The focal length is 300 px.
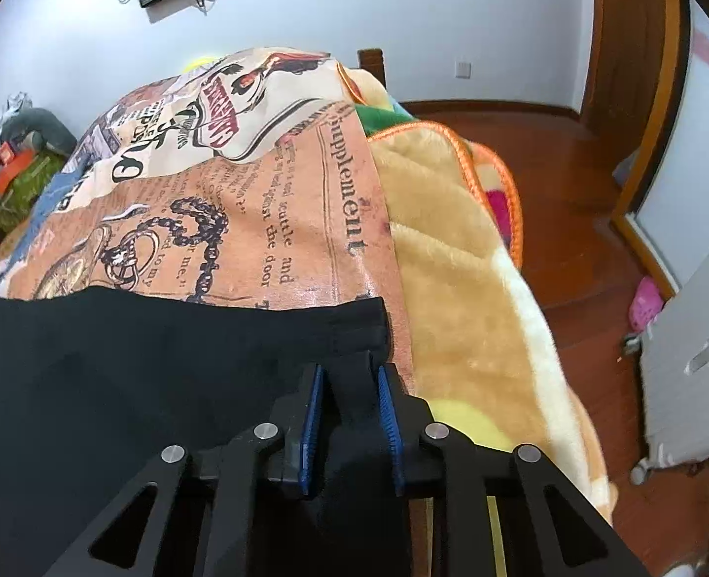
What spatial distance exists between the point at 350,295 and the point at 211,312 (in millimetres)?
74

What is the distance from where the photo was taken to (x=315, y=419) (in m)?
0.08

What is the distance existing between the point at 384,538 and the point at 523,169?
53.26 inches

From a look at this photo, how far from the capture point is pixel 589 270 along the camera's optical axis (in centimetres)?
75.7

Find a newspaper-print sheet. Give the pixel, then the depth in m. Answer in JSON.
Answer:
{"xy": [277, 210], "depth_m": 0.207}

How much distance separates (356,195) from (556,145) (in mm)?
1597

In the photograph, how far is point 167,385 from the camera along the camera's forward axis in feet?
0.40

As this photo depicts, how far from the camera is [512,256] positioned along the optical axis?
200mm

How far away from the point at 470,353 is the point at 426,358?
0.02 meters

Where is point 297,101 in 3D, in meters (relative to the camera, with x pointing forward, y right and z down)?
(0.274, -0.058, -0.197)

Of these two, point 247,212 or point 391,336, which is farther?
point 247,212

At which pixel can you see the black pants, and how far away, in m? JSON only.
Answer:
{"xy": [134, 367], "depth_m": 0.124}

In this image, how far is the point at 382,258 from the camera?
0.17 metres

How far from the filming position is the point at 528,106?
1401 millimetres

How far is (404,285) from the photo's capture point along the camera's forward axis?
0.16m

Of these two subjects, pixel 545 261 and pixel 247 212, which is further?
pixel 545 261

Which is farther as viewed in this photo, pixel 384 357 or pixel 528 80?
pixel 528 80

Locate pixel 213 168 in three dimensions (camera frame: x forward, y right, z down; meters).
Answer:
(0.260, -0.137, -0.119)

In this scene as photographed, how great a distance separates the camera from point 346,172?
20.9 centimetres
